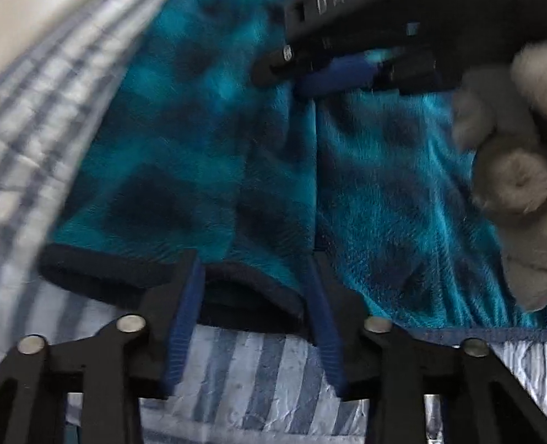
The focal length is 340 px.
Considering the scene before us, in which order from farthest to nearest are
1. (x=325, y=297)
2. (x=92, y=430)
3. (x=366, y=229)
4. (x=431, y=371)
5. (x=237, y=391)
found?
(x=366, y=229), (x=237, y=391), (x=325, y=297), (x=431, y=371), (x=92, y=430)

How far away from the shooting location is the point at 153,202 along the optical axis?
0.470 ft

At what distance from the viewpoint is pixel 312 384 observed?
0.15 meters

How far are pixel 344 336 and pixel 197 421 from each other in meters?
0.09

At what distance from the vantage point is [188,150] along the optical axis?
0.516 feet

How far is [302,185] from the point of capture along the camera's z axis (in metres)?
0.16

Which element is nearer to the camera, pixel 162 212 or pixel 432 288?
pixel 162 212

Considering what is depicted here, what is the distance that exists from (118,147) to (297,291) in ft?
0.36

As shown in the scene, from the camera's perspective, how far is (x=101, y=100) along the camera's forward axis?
165mm

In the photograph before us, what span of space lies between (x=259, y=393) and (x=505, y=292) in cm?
18.3

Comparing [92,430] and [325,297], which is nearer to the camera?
[92,430]

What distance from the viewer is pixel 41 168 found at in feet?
0.46

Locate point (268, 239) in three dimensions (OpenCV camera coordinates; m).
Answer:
(-0.002, 0.008, 0.145)

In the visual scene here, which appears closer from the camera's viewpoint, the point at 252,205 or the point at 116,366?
the point at 116,366

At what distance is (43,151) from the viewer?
0.466ft

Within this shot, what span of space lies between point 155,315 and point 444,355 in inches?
2.99

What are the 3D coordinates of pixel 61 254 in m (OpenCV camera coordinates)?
(-0.090, 0.017, 0.125)

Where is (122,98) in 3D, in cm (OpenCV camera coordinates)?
(-8.4, -6.7, 16.6)

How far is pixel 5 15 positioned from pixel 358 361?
10.12 inches

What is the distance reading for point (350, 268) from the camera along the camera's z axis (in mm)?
161

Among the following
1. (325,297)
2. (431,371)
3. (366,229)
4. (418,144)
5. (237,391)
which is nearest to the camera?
(431,371)

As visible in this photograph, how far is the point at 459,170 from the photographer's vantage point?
0.22m
